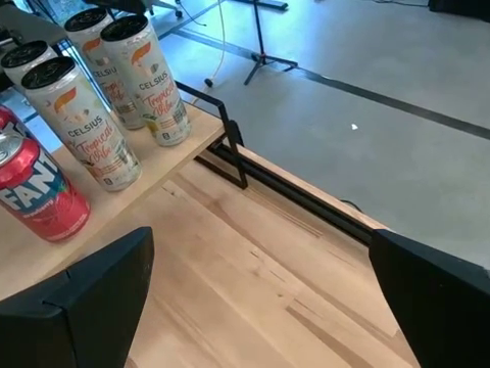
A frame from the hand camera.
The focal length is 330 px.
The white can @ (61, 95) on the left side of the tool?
yes
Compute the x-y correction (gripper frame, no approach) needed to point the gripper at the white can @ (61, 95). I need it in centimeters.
17.9 cm to the left, 2.5 cm up
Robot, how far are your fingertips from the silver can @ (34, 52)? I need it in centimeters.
37.9 cm
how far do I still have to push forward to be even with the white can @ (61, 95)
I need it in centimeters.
22.3 cm
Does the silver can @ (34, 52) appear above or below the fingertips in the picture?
above
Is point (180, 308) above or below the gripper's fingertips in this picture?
below
